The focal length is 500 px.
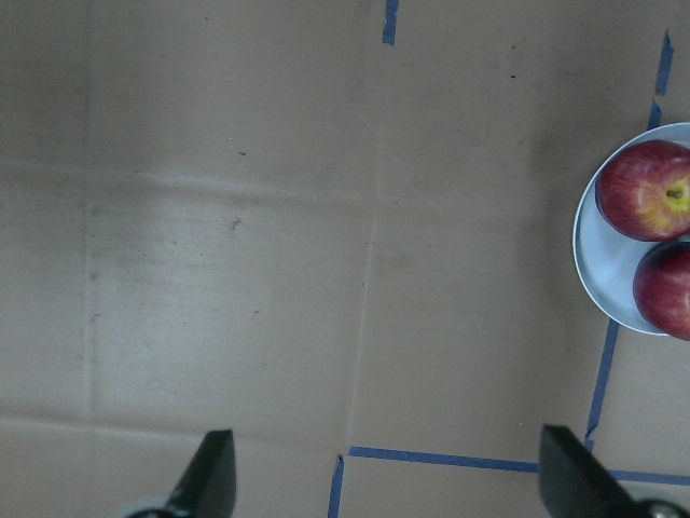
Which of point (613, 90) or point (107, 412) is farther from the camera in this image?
point (107, 412)

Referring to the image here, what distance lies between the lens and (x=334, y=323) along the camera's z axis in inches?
18.12

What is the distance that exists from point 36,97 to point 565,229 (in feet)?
1.55

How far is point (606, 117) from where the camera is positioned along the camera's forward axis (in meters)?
0.43

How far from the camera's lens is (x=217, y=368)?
46.6 centimetres

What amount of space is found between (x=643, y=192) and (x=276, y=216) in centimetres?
29.3

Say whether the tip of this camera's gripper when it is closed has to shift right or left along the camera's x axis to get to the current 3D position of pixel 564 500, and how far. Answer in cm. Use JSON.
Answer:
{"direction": "right", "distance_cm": 4.4}

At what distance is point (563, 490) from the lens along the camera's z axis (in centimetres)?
12.9

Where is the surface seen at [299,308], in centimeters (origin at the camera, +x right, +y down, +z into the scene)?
(-4.4, 4.5, 45.8)

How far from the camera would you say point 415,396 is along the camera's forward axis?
472 mm

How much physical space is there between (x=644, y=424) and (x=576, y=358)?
98mm

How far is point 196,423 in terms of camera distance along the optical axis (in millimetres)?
475

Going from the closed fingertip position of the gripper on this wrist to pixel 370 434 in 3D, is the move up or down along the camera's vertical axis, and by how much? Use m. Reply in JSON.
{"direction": "down", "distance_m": 0.109}

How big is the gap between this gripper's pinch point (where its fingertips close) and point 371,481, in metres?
0.36

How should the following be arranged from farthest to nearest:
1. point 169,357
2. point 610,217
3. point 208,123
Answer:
point 169,357
point 208,123
point 610,217

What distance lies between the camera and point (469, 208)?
1.456 feet

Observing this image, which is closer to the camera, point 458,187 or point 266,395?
point 458,187

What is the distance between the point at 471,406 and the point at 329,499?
16.6 cm

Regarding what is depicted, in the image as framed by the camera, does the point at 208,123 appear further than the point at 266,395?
No

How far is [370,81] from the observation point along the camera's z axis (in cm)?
42.6

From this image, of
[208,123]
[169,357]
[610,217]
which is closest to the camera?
[610,217]

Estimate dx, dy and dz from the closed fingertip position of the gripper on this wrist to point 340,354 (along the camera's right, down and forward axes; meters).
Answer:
(-0.018, 0.031, 0.305)

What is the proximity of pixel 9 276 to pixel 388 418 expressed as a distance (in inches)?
14.59

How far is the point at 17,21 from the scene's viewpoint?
416mm

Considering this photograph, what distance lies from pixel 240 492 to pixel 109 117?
0.37 metres

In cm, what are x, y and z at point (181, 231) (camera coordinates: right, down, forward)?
(-14.7, -2.4, 44.5)

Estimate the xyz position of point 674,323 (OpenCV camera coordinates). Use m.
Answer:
(0.266, 0.052, 0.406)
